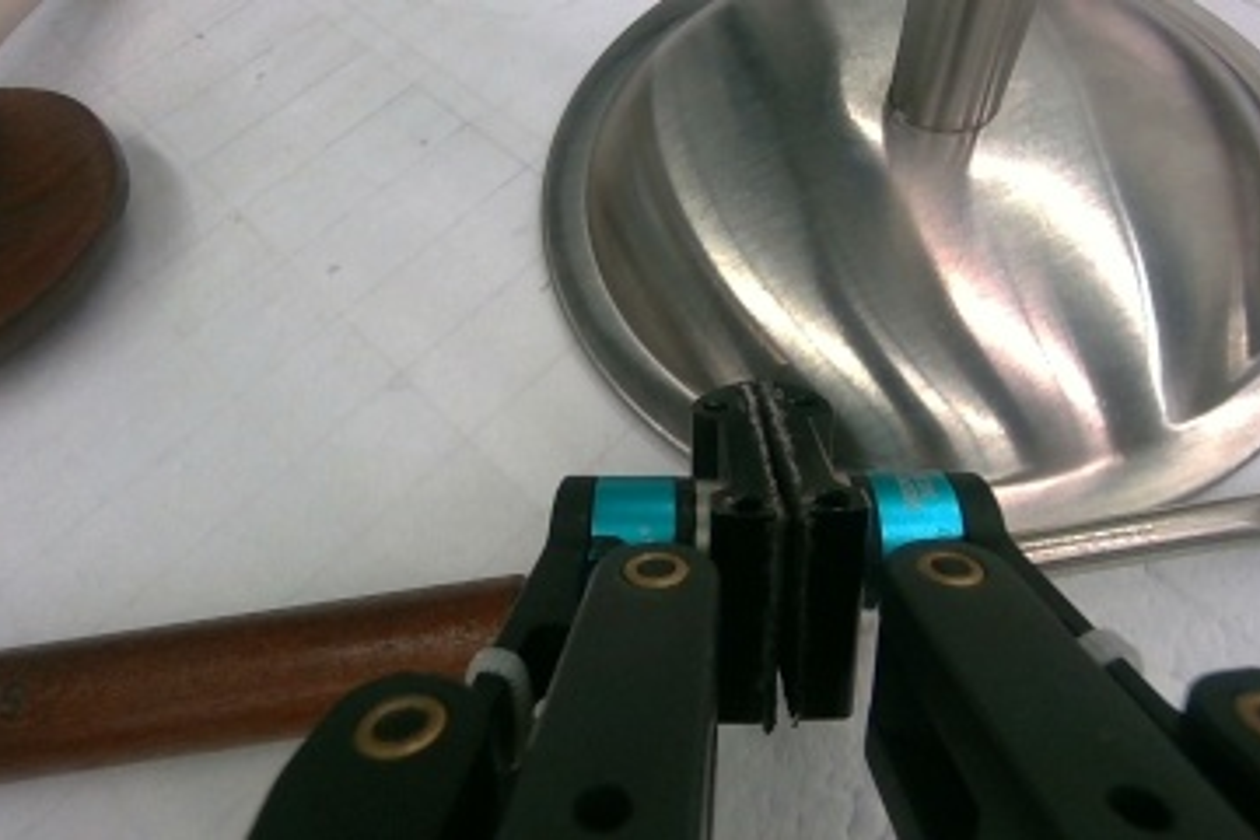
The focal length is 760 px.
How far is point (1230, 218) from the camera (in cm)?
13.3
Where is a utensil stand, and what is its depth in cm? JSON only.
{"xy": [985, 225], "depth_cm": 13.3}
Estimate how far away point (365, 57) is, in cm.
17.6
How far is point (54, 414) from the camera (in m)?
0.141
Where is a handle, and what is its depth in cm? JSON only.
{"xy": [197, 691], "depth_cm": 10.7}
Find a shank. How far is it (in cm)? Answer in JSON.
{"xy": [1226, 516], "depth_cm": 11.3}
